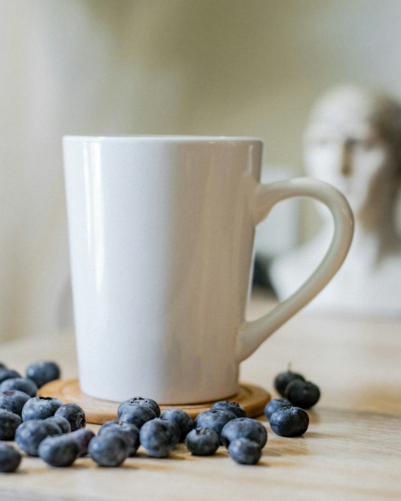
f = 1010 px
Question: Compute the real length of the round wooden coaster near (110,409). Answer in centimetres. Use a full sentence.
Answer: The longest measurement of the round wooden coaster near (110,409) is around 10.1 cm.

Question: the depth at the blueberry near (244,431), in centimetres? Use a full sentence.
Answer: The blueberry near (244,431) appears at a camera distance of 38.7 cm.

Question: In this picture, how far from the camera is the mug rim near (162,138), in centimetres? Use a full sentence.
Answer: The mug rim near (162,138) lies at roughly 42.7 cm from the camera.

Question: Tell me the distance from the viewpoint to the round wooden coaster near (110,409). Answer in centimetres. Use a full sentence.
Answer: The round wooden coaster near (110,409) sits 43.0 cm from the camera.

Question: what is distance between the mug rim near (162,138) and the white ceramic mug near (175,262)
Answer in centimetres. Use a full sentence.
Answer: The real-world distance between the mug rim near (162,138) and the white ceramic mug near (175,262) is approximately 5.3 cm.

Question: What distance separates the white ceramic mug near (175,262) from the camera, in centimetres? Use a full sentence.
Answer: The white ceramic mug near (175,262) sits 43.1 cm from the camera.

